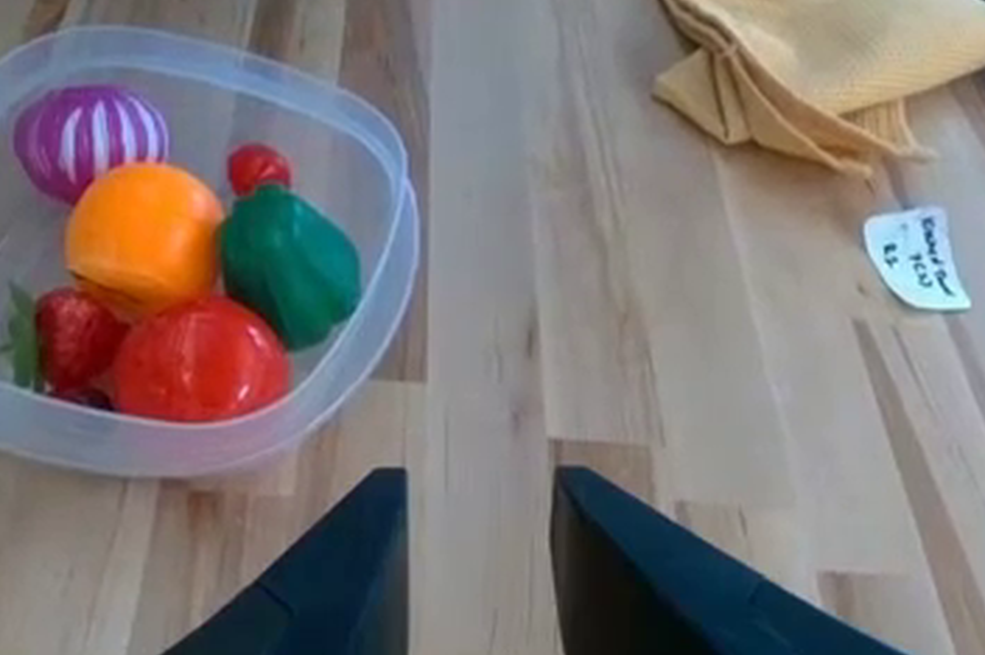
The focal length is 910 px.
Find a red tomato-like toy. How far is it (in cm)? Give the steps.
Position in the image: (205, 359)
Opposite edges: (118, 359), (286, 359)
Span in the image = 286 - 118 = 168 px
Physical span ≈ 5.2 cm
Depth = focal length · physical span / span in the image = 910 · 5.2 / 168 = 28.2 cm
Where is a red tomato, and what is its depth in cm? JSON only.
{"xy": [256, 163], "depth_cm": 34.9}
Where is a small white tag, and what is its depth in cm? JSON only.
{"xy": [908, 233], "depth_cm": 40.9}
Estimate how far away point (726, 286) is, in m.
0.378
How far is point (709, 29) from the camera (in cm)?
45.2
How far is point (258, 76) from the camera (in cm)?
41.4
